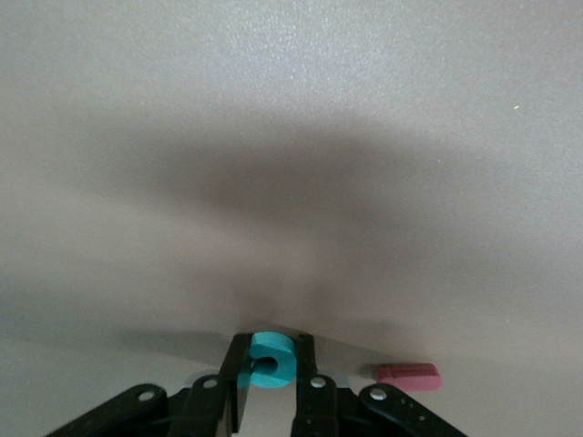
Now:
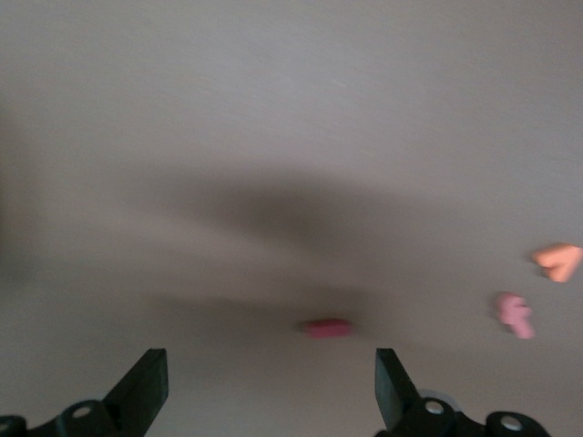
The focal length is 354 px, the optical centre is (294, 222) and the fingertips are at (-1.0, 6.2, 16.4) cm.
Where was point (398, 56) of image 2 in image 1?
out of view
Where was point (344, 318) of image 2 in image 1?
[428, 363]
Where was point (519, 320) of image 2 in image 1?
out of view
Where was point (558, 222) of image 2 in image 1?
out of view
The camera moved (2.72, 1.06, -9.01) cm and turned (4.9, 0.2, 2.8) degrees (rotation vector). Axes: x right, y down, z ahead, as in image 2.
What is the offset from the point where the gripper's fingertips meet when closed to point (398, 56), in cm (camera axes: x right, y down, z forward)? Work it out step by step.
In image 1: out of view, so can't triangulate
Depth ≈ 20.2 cm
Right of the camera = (x - centre x) * depth / focal length = (398 - 294) * 20.2 / 354 = 5.9 cm
Down from the camera = (y - centre y) * depth / focal length = (56 - 222) * 20.2 / 354 = -9.5 cm
From the fingertips = (right, down, depth) - fingertips = (5.9, -9.5, 20.2) - (-1.0, 6.2, 16.4) = (6.9, -15.7, 3.8) cm
Between the fingers? no
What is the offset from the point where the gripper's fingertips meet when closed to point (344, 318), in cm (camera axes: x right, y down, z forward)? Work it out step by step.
In image 1: (428, 363)
Lens distortion: small
Corrected for the turn = (428, 363) rotated by (-4.9, -0.2, -2.8) degrees = (439, 392)
Shift in x = 439 - 344 = 95 px
Pixels from centre = 439 - 294 = 145 px
Depth = (focal length * move right - pixels from centre * move ahead) / shift = (354 * 2.72 - 145 * (-9.01)) / 95 = (962.88 - (-1306.45)) / 95 = 2269.33 / 95 = 23.9 cm
Right of the camera = (x - centre x) * depth / focal length = (344 - 294) * 23.9 / 354 = 3.4 cm
Down from the camera = (y - centre y) * depth / focal length = (318 - 222) * 23.9 / 354 = 6.5 cm
From the fingertips = (right, down, depth) - fingertips = (3.4, 6.5, 23.9) - (-1.0, 6.2, 16.4) = (4.4, 0.3, 7.5) cm
Between the fingers? no
